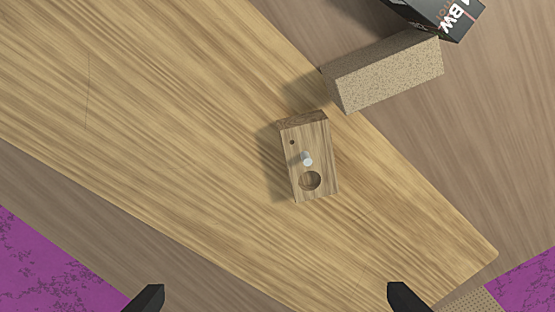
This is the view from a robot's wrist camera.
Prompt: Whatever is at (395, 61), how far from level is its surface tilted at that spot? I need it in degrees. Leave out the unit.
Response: 0

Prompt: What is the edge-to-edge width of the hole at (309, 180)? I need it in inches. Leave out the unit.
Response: 0.9

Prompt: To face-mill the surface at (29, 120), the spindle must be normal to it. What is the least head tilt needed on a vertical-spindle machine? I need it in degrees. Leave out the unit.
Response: 0

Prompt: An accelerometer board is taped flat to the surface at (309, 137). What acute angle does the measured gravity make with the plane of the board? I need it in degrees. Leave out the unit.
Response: 90

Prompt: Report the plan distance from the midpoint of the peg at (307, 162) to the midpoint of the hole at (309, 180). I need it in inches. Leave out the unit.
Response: 1.2

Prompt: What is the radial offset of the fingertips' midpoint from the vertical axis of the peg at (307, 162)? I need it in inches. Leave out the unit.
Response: 2.6

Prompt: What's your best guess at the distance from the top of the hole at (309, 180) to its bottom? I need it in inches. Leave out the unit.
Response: 0.5

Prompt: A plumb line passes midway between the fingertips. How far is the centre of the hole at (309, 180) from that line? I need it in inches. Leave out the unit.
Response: 3.5

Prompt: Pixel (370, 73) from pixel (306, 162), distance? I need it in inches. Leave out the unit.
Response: 3.8

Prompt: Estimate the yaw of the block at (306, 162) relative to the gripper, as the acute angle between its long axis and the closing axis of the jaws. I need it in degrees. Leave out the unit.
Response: 78

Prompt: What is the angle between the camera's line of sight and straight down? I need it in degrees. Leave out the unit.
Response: 27

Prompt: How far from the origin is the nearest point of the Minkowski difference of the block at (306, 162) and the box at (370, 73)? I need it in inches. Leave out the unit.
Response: 0.5

